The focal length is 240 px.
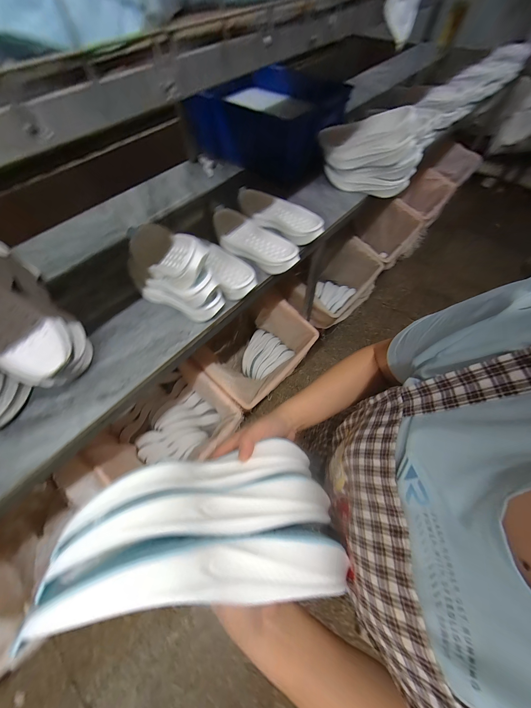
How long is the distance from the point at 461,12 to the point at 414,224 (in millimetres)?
1051

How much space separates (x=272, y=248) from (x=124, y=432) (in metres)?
1.000

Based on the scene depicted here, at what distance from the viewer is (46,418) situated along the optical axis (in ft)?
1.475

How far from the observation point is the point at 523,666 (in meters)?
0.134

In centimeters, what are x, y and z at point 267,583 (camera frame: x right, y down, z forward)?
(0.1, 20.7, 21.4)

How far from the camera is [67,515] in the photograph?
2.927 feet

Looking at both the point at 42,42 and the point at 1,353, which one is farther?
the point at 1,353

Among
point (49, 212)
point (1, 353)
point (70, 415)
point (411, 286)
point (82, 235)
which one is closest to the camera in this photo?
point (1, 353)

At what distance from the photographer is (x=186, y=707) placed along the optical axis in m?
0.908

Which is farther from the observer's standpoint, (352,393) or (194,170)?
(194,170)

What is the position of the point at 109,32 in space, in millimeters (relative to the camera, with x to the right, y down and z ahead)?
(-130, -268, 198)

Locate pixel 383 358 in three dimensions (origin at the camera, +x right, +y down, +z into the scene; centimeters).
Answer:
(17.9, 0.7, 36.0)

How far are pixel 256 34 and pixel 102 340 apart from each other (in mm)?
549

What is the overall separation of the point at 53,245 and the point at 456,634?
3.477 feet

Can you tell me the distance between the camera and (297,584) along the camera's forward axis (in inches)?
8.54

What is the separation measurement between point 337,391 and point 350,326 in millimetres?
1392

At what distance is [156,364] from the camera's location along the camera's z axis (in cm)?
50.5

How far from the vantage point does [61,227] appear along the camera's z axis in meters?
0.733

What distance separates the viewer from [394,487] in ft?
0.674

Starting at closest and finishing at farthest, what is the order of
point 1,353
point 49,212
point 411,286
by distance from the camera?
point 1,353, point 49,212, point 411,286

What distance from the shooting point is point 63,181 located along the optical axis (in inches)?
50.73

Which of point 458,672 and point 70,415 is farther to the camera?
point 70,415

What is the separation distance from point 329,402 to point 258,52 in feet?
1.498
